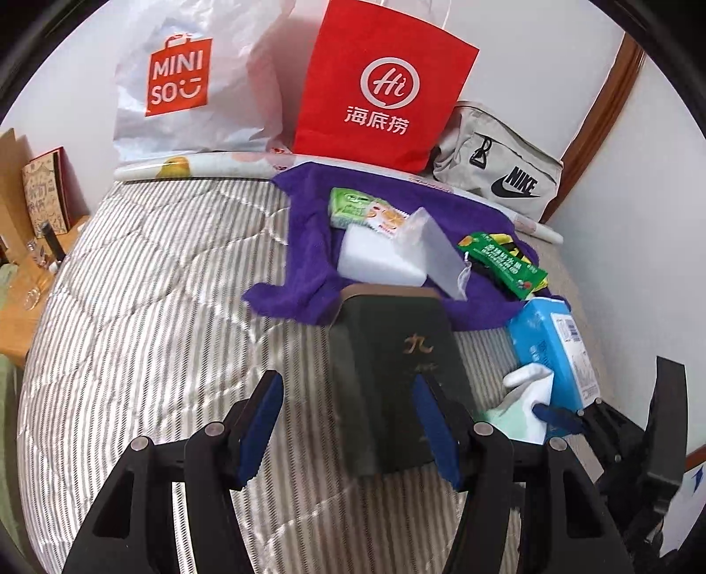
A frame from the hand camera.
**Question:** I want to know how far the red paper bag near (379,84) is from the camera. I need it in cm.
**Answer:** Approx. 28.0 cm

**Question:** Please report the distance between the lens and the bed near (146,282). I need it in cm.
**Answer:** Approx. 19.8 cm

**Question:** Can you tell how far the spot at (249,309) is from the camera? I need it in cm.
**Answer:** Approx. 21.7 cm

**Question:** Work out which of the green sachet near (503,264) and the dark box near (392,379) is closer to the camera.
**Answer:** The dark box

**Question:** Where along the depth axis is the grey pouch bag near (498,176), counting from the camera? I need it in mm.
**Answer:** Approx. 401 mm

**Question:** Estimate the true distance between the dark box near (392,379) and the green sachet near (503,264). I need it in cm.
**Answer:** Approx. 25.1 cm

